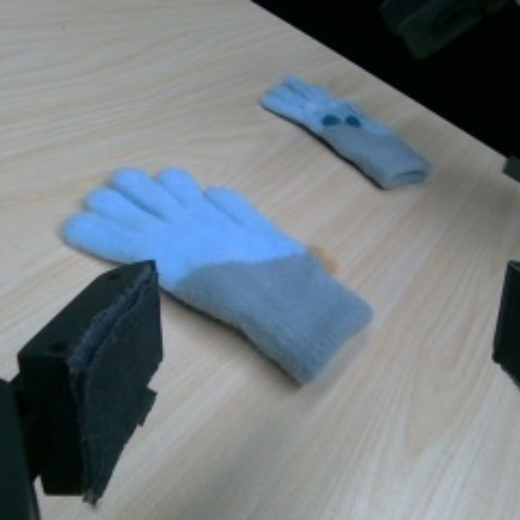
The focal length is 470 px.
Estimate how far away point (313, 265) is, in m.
0.219
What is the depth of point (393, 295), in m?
0.246
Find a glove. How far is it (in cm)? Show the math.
Position in the image: (235, 267)
Opposite edges: (102, 188), (350, 336)
Span in pixels = √((350 − 102)² + (336 − 188)²) = 289 px
Real span ≈ 13.0 cm
Depth = focal length × real span ÷ span in pixels = 470 × 13.0 ÷ 289 = 21.1 cm
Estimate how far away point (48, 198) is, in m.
0.209
